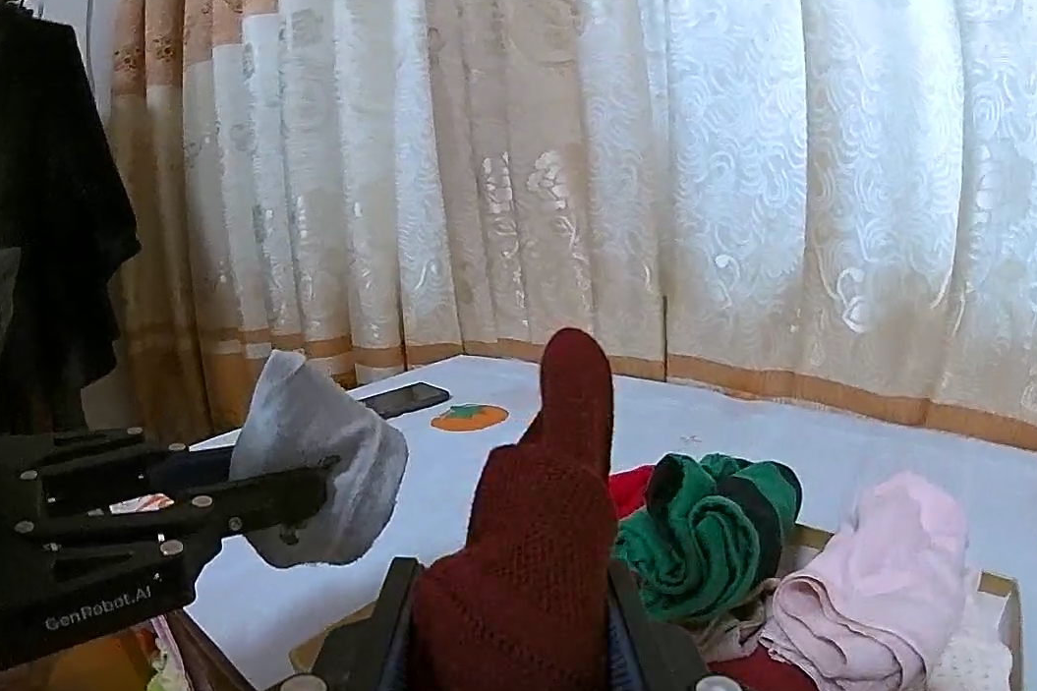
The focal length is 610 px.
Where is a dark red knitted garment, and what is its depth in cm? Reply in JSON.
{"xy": [510, 613], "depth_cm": 9.2}
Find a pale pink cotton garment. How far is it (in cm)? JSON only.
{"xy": [871, 609], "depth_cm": 18.5}
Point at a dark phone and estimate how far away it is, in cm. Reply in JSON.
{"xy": [418, 396], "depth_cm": 71.0}
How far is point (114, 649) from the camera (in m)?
1.262
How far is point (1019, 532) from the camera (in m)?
0.323
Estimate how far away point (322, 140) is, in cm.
90.2
